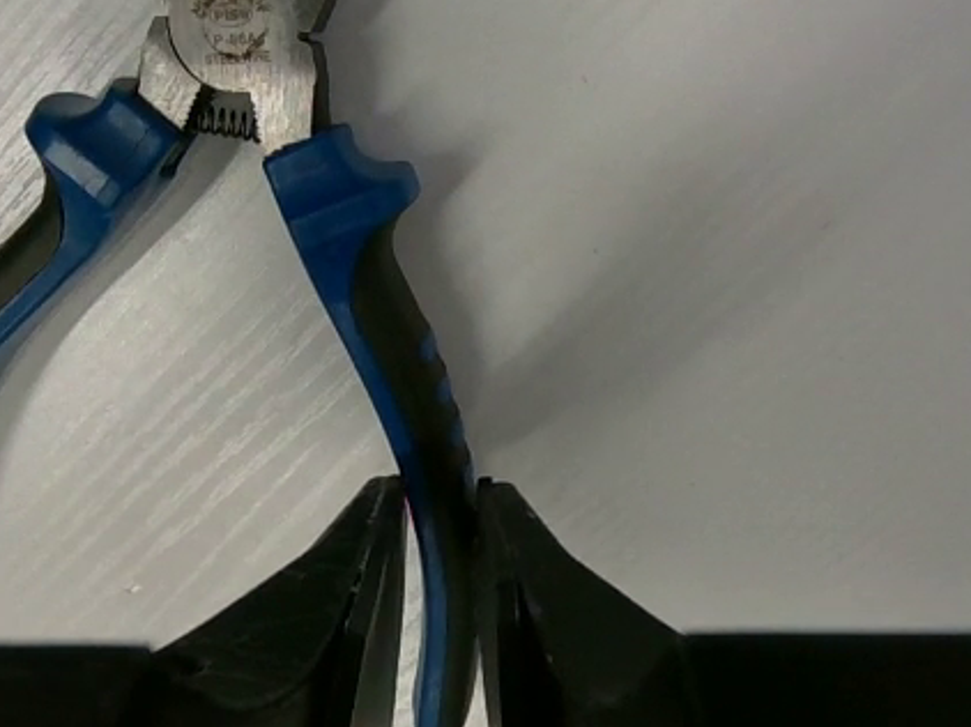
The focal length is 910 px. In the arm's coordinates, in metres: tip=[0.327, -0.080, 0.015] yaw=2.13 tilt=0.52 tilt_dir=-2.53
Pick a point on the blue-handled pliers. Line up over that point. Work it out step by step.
Blue-handled pliers: at (233, 44)
Where the gripper would land: (438, 500)
Offset right in the picture ≈ -0.027 m
Offset up in the picture ≈ 0.070 m
Picture right, in the arm's axes = (cos(yaw), sin(yaw)) = (cos(2.13), sin(2.13)) = (-0.531, 0.848)
Picture up, in the arm's axes = (-sin(yaw), cos(yaw)) = (-0.848, -0.531)
Move = offset right × picture right + offset up × picture up = -0.027 × (-0.531, 0.848) + 0.070 × (-0.848, -0.531) = (-0.045, -0.060) m
Goal = tip + move = (0.327, -0.080) + (-0.045, -0.060) = (0.282, -0.140) m
Length of the move = √((-0.045)² + (-0.060)²) = 0.075 m
Lined up before the move (within 0.02 m)? 0.075 ≥ 0.02, so no
